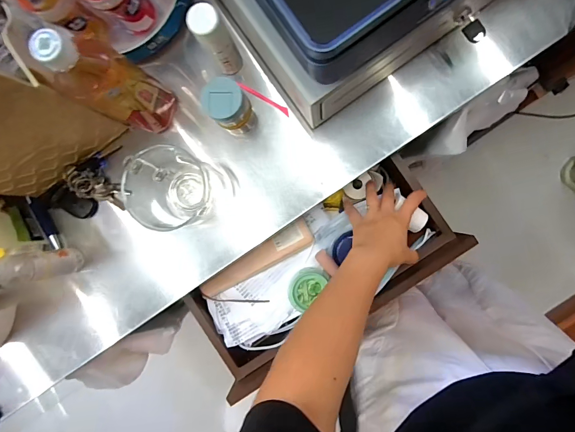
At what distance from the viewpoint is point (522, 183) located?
4.572 feet

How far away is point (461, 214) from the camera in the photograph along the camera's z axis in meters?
1.648

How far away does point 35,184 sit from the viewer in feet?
1.508

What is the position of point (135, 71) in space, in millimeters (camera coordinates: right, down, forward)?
(-171, -163, 381)

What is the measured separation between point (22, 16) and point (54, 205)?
0.234 m

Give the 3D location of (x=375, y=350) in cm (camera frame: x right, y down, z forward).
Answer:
(12.4, 19.0, 47.0)

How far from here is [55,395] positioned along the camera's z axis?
1.972 meters

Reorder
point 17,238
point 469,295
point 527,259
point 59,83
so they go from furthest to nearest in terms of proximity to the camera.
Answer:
point 527,259 → point 469,295 → point 17,238 → point 59,83

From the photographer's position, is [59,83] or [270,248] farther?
[270,248]

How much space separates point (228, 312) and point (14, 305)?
30.5 centimetres

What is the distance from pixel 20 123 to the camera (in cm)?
36.4

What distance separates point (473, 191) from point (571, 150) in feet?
1.384

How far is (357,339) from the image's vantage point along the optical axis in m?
0.340

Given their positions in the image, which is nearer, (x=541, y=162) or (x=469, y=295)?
(x=469, y=295)

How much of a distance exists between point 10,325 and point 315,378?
0.475m

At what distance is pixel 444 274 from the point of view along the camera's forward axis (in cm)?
77.0

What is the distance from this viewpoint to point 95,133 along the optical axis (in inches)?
17.74

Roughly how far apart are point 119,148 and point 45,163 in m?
0.089

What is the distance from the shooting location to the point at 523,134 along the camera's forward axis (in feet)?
4.329

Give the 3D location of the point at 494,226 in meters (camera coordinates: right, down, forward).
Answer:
(0.982, 0.050, 1.547)

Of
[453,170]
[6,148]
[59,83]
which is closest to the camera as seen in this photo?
[59,83]

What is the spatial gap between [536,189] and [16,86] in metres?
1.654

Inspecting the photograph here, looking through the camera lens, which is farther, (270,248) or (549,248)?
(549,248)
